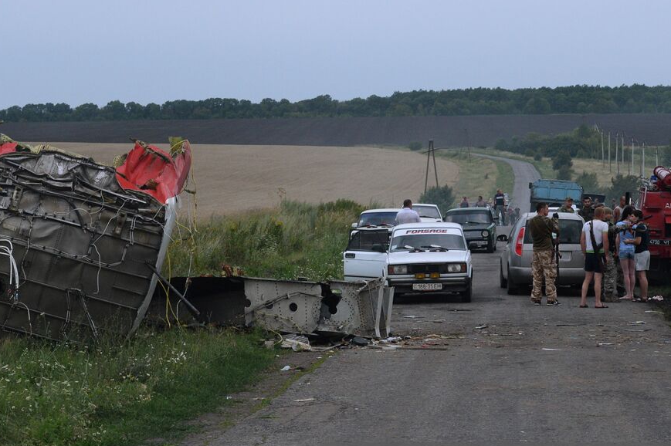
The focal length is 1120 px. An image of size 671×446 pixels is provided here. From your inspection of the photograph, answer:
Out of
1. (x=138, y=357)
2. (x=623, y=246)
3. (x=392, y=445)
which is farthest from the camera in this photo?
(x=623, y=246)

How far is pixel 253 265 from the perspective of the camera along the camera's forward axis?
84.6ft

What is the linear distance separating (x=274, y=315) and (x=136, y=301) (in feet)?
8.03

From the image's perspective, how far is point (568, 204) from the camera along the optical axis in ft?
82.3

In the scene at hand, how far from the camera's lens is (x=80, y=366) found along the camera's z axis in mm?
11887

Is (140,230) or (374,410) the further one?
(140,230)

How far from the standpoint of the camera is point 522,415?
32.1 ft

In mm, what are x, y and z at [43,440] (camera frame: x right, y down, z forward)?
(-2322, 1735, 8808)

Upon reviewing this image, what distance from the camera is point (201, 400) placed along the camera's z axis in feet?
36.6

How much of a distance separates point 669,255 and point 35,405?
52.2ft

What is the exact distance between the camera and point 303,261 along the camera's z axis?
90.3 feet

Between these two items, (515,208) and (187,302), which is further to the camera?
(515,208)

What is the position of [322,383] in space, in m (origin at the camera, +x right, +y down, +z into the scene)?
(-0.14, 1.76, 12.17)

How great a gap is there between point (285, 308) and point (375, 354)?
1757 mm

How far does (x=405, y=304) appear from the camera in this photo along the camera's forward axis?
2202 centimetres

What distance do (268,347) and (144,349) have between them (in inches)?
86.2

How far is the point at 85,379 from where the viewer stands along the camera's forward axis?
442 inches

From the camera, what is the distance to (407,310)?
20686 mm

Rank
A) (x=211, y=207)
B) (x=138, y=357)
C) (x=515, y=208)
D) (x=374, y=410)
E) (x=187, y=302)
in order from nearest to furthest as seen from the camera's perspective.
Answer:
1. (x=374, y=410)
2. (x=138, y=357)
3. (x=187, y=302)
4. (x=211, y=207)
5. (x=515, y=208)

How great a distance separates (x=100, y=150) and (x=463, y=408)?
67907 mm

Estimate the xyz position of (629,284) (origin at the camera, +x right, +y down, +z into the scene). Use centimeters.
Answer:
(561, 117, 2135)

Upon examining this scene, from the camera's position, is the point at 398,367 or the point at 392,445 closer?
the point at 392,445

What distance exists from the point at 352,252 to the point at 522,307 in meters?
4.48
